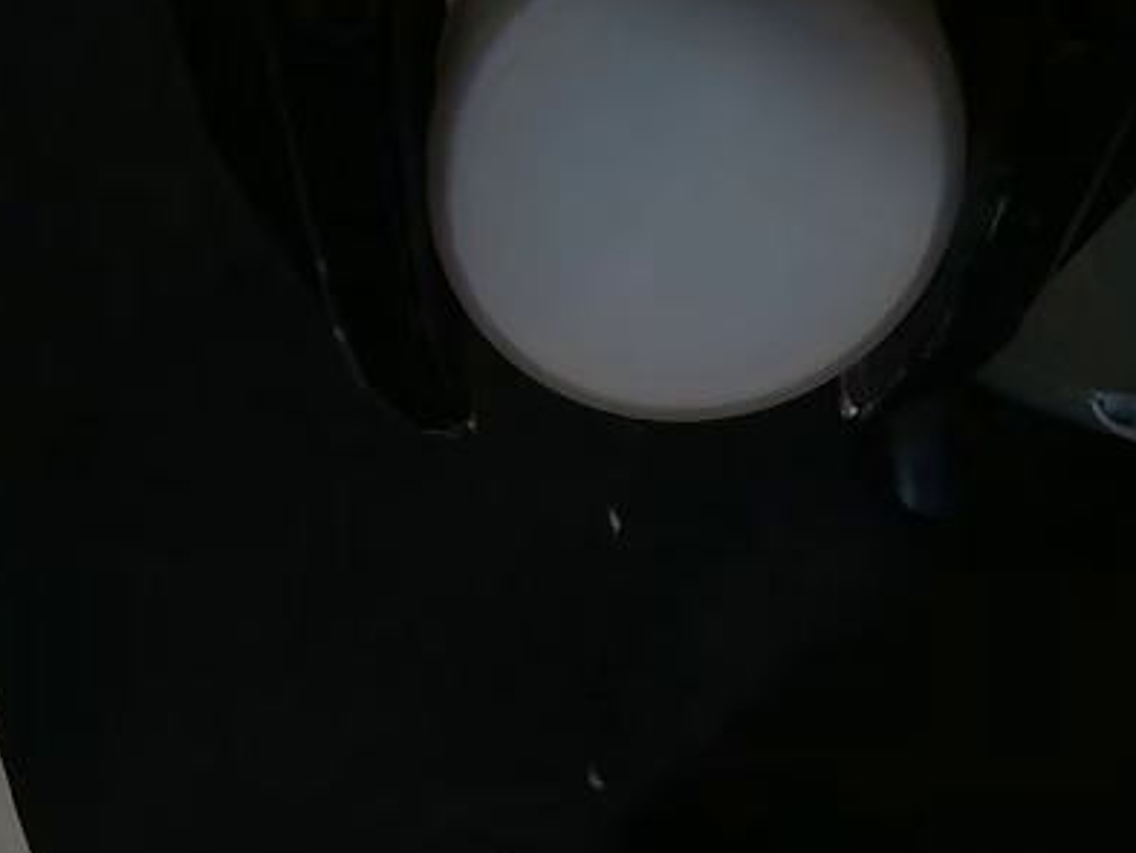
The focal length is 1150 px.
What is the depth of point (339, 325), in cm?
8.5
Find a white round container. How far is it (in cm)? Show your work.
Position in the image: (695, 166)
Edges: (432, 130), (964, 130)
Apparent size = 964 - 432 = 532 px
True size ≈ 3.5 cm
Depth = focal length · true size / apparent size = 1150 · 3.5 / 532 = 7.6 cm
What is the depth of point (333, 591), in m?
0.60
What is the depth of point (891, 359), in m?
0.09
